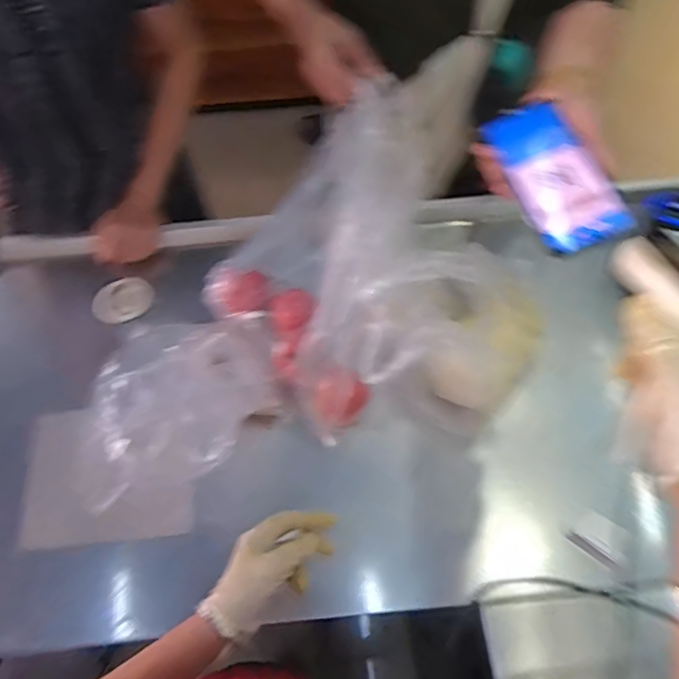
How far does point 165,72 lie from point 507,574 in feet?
2.466

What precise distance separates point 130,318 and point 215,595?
43.4cm

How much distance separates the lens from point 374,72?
0.673 m

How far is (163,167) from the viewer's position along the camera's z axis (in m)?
0.811

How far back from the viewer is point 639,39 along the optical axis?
179.8cm

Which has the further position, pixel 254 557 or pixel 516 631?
pixel 516 631

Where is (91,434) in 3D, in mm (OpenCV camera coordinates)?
(-267, 102, 587)

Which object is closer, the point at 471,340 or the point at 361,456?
the point at 471,340

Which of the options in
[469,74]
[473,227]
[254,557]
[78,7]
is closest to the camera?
[254,557]

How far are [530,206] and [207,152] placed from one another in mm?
1474

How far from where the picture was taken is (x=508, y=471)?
26.45 inches

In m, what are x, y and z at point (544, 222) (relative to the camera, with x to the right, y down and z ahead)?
(0.194, -0.111, 0.515)

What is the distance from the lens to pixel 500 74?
28.05 inches

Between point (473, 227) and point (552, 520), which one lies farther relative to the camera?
point (473, 227)

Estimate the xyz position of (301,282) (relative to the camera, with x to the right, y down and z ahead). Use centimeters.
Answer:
(-4.9, -7.4, 71.3)

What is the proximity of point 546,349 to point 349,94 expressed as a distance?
0.408 m

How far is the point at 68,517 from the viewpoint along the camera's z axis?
24.43 inches

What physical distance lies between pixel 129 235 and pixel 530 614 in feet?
2.373

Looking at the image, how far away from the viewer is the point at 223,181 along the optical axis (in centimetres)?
180.3

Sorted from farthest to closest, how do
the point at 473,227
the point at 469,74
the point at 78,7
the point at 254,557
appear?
the point at 473,227 > the point at 469,74 > the point at 78,7 > the point at 254,557

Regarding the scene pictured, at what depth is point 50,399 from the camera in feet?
2.497

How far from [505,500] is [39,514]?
55.1 cm

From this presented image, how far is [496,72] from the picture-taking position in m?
0.713
